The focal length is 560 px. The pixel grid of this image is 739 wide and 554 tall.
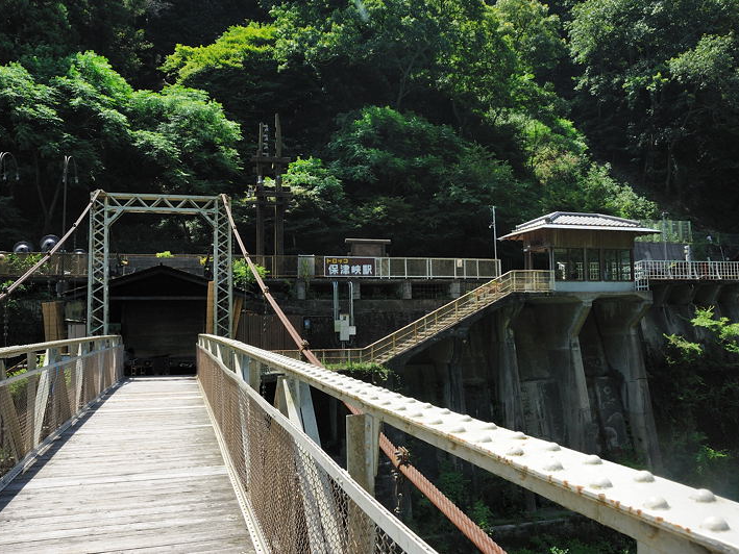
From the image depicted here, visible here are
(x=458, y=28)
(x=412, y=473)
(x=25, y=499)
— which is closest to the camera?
(x=412, y=473)

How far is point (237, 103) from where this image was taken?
41622 mm

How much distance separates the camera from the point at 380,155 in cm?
3534

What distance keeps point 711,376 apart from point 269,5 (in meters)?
43.0

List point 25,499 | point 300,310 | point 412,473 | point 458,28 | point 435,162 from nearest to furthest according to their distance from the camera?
point 412,473 < point 25,499 < point 300,310 < point 435,162 < point 458,28

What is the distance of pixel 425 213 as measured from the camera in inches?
1407

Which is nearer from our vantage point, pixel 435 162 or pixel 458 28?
pixel 435 162

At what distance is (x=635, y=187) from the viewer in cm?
5115

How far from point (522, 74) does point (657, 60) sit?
1137 cm

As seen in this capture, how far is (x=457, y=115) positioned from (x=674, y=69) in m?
18.5

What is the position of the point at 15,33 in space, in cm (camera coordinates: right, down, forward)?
(-2278, -1564, 3603)

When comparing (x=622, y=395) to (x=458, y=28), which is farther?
(x=458, y=28)

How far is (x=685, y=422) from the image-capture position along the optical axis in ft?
85.7

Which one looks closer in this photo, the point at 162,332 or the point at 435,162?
the point at 162,332

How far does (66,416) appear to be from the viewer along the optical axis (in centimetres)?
824

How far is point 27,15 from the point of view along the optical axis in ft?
118

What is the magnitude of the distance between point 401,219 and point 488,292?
501 inches

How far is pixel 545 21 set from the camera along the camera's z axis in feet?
185

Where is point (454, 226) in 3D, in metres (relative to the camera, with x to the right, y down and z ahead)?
(5.54, -3.28, 36.27)

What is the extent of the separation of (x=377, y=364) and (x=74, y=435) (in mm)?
12980

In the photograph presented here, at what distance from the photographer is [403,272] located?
25824 mm

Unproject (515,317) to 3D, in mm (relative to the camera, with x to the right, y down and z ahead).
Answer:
(6288, 1731, 24092)

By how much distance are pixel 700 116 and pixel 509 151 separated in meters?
18.7
